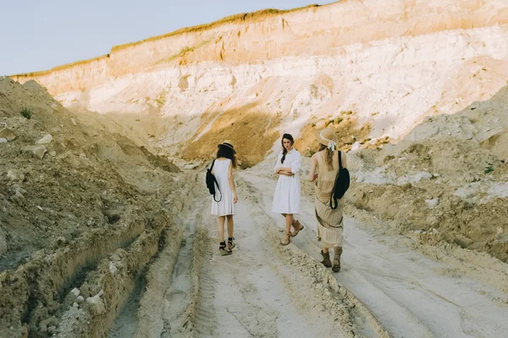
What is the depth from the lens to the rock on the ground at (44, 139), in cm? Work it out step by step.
Opposite edges: (37, 144), (50, 134)
True span across the line of sight ≈ 32.8 cm
Span in the image = √((50 − 37)² + (144 − 134)²) = 16 px
Focal length ≈ 420 px
Depth = focal length × true span / span in the image = 420 × 32.8 / 16 = 861.0 cm
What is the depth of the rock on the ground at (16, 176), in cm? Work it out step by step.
Opposite edges: (6, 174), (25, 178)
True span across the line of sight ≈ 25.5 cm
Span in the image = √((25 − 6)² + (178 − 174)²) = 19 px
Depth = focal length × true span / span in the image = 420 × 25.5 / 19 = 563.7 cm
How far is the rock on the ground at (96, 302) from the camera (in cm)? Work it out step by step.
Opposite edges: (90, 296), (100, 314)
True span across the line of sight ≈ 18.0 cm
Span in the image = √((100 − 90)² + (314 − 296)²) = 21 px
Depth = focal length × true span / span in the image = 420 × 18.0 / 21 = 360.0 cm
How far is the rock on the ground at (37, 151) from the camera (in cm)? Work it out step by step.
Opposite edges: (23, 150), (47, 150)
True span across the line of sight ≈ 41.9 cm
Span in the image = 47 − 23 = 24 px
Depth = focal length × true span / span in the image = 420 × 41.9 / 24 = 733.2 cm
